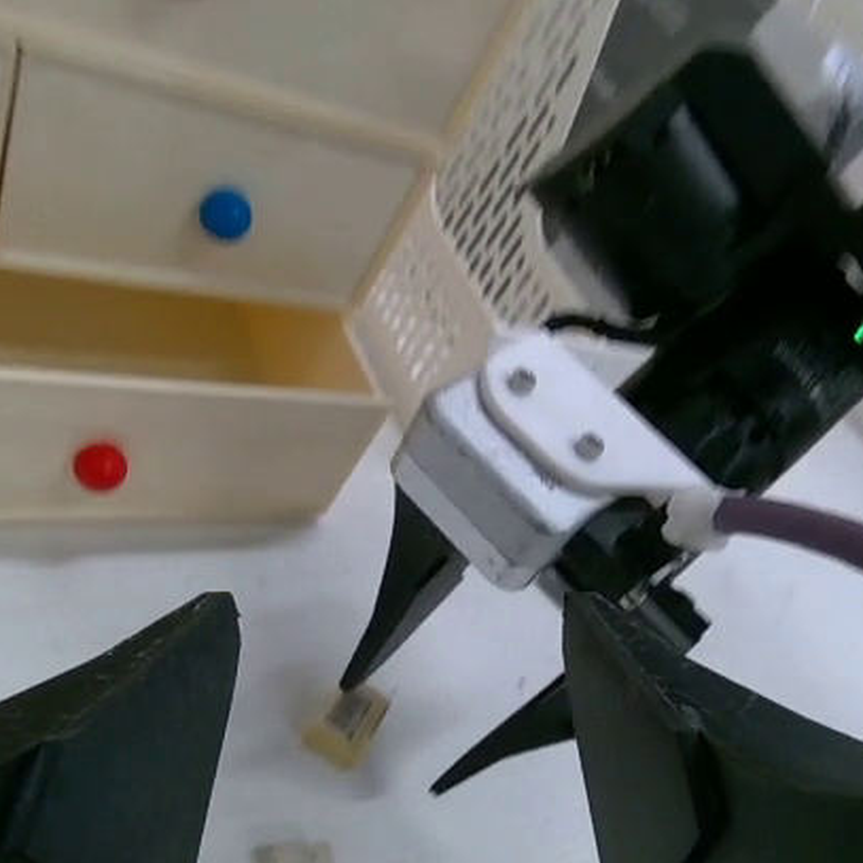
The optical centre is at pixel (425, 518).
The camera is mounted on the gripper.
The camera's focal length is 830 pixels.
Taking the point where the gripper's fingers meet when closed as the origin, give the x, y, z location of the red knob in inches along the camera axes, x right, y up, z backward.
-4.4, 1.4, -5.9
